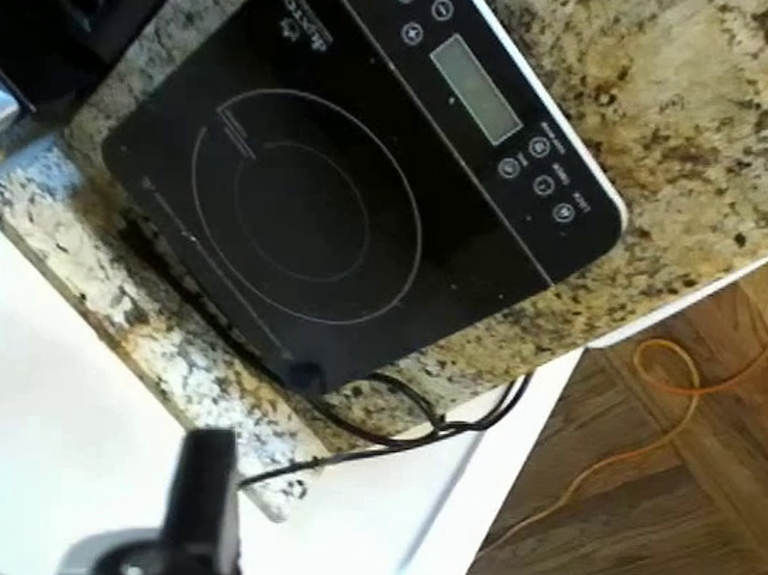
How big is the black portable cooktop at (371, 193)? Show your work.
Real span ~ 28.8 cm
Opposite edges: (242, 7), (464, 326)
Span in the image = sqrt((464 - 242)**2 + (326 - 7)**2) = 389 px
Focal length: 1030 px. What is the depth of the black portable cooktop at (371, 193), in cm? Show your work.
Distance = focal length * real span / span in the image = 1030 * 28.8 / 389 = 76.3 cm
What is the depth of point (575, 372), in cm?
204.0
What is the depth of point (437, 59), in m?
0.700
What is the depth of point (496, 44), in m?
0.684
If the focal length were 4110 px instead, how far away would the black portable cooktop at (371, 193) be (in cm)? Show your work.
Distance = focal length * real span / span in the image = 4110 * 28.8 / 389 = 304.3 cm
